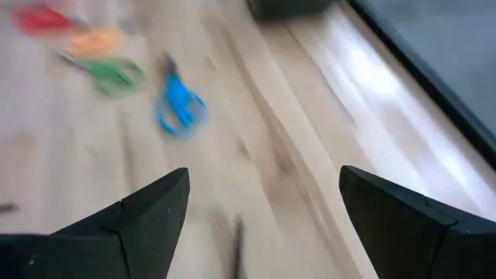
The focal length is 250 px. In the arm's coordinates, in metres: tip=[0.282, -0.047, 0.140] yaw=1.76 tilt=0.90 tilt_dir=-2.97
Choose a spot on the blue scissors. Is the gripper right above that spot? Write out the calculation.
Blue scissors: pixel (180, 105)
Spot straight below the gripper: (254, 240)
Offset right in the image ~ -0.089 m
Offset up in the image ~ 0.150 m
Image right, in the arm's axes = (cos(yaw), sin(yaw)) = (cos(1.76), sin(1.76)) = (-0.188, 0.982)
Image up, in the arm's axes = (-sin(yaw), cos(yaw)) = (-0.982, -0.188)
Move = offset right * image right + offset up * image up = -0.089 * (-0.188, 0.982) + 0.150 * (-0.982, -0.188) = (-0.131, -0.116) m
New position = tip + move = (0.282, -0.047) + (-0.131, -0.116) = (0.151, -0.163) m
Distance to move = sqrt((-0.131)**2 + (-0.116)**2) = 0.175 m
Lined up (within 0.02 m)? 0.175 >= 0.02, so no
